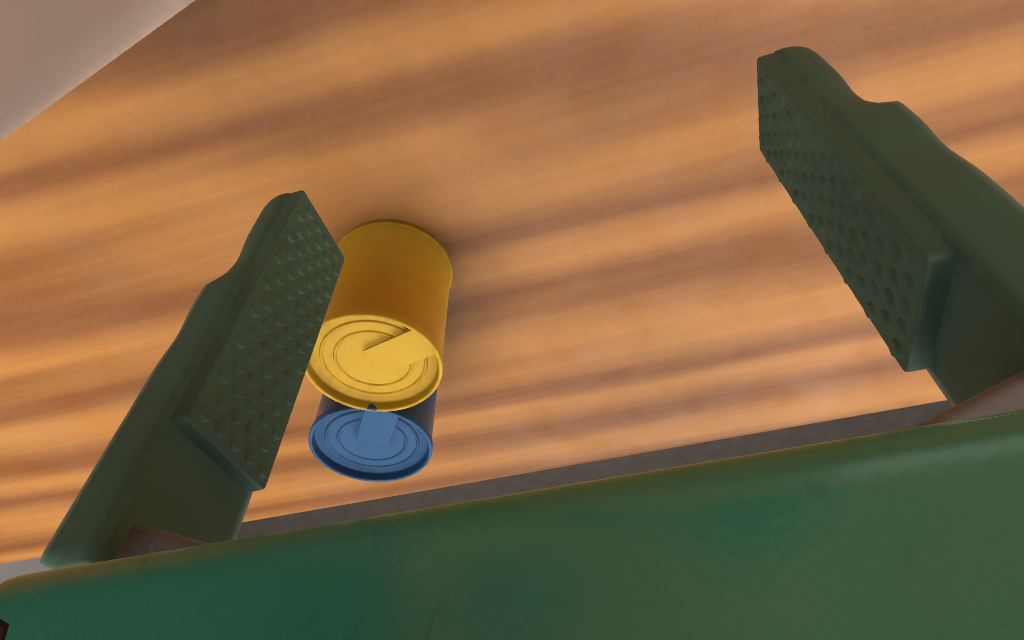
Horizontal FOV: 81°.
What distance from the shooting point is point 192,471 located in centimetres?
9.7

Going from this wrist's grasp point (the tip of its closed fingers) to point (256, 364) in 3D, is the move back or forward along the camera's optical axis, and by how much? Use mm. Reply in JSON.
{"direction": "back", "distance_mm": 28}

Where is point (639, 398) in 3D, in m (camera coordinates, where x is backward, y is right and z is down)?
(-0.327, 0.069, 0.042)

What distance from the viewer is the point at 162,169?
233mm

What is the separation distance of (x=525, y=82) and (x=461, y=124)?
0.092 ft

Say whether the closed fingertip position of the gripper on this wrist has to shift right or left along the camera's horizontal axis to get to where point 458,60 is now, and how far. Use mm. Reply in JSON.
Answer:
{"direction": "left", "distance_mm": 22}

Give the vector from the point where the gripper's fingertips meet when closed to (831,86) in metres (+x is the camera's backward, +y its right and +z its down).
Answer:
(0.035, 0.053, -0.006)

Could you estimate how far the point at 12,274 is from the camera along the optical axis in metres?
0.266

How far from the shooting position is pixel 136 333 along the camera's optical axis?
0.291 m

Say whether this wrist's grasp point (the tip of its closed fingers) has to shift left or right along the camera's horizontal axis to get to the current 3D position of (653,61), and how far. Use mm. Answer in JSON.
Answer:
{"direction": "right", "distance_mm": 45}

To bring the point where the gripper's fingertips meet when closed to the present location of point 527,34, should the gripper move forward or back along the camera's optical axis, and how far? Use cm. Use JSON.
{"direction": "forward", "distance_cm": 6.0}

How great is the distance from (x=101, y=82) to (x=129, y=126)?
0.016m

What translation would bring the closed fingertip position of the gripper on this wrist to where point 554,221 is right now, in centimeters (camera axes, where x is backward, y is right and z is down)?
(-10.9, 1.4, -0.6)

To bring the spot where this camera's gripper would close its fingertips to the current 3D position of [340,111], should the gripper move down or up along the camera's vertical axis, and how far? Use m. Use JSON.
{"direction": "up", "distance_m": 0.040}

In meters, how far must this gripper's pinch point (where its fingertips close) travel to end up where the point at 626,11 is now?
0.092

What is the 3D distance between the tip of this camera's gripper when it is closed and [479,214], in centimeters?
10.8

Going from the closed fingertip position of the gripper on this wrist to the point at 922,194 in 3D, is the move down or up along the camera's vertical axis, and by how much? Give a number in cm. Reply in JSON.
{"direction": "down", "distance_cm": 1.9}

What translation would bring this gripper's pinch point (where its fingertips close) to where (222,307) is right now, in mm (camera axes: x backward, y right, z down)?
(28, -58, 33)

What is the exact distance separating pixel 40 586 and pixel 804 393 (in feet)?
1.100

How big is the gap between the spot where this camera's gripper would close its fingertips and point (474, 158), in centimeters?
9.5
